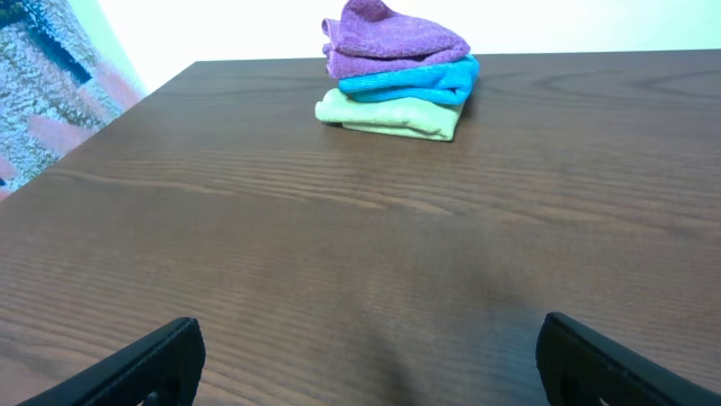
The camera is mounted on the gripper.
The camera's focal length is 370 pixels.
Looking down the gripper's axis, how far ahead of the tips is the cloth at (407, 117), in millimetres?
About 314 millimetres.

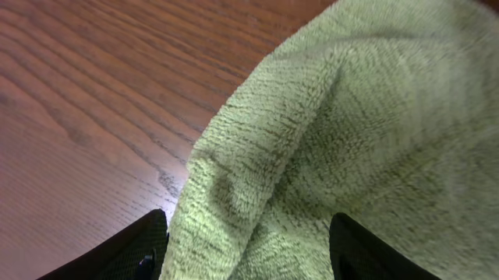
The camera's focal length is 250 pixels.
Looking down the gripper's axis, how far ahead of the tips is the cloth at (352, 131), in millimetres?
About 45 millimetres.

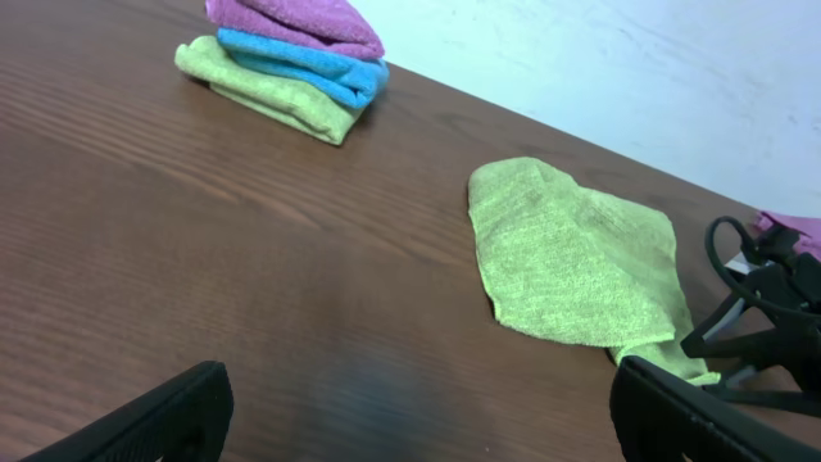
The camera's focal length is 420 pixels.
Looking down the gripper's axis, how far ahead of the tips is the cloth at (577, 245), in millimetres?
About 220 millimetres.

